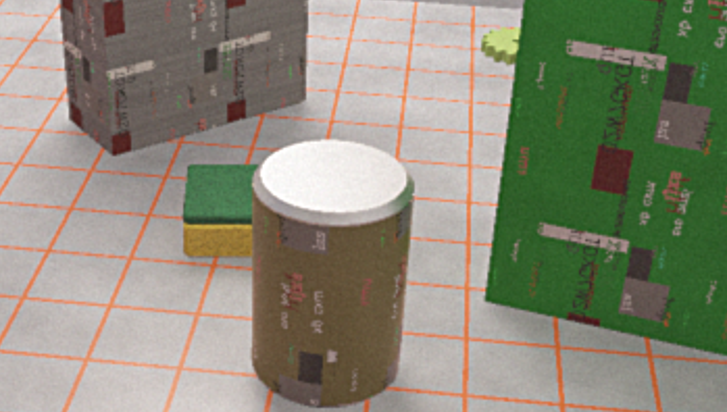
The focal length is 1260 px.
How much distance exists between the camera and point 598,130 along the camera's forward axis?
617 mm

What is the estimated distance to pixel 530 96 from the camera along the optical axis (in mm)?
620

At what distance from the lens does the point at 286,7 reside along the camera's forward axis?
84.0 cm

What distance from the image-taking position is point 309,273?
558 mm

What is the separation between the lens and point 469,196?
785 millimetres

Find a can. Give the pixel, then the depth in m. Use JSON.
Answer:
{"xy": [330, 271], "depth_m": 0.556}

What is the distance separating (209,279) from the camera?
0.690m
